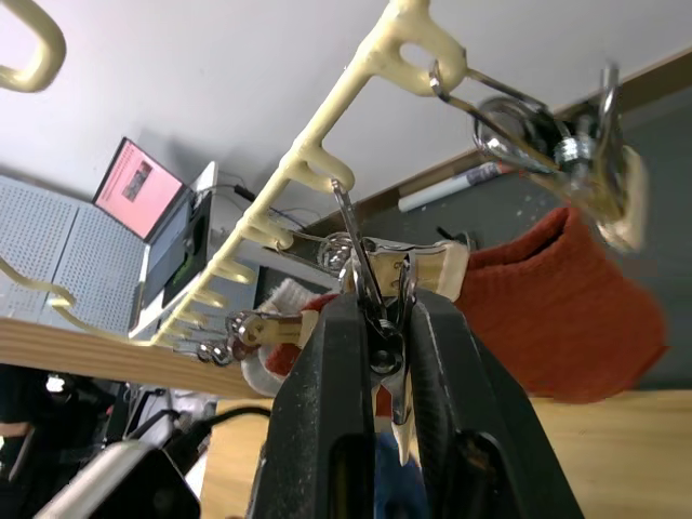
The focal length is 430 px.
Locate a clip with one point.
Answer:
(384, 281)

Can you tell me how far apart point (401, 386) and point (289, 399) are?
0.121 ft

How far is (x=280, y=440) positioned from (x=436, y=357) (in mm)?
28

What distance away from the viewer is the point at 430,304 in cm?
8.6

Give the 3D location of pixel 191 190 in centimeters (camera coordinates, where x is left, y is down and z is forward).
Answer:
(45.0, -19.4, 122.9)

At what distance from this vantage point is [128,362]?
50.6 cm

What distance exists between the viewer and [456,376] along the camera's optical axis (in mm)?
67

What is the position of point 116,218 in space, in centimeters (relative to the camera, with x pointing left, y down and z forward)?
(75.2, -12.7, 137.5)

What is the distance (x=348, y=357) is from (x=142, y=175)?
52.81 inches

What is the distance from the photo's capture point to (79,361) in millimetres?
478

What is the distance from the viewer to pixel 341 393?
0.214 feet

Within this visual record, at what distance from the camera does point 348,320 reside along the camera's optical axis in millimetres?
82

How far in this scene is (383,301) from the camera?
0.099 meters

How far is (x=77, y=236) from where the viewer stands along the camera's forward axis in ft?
4.950
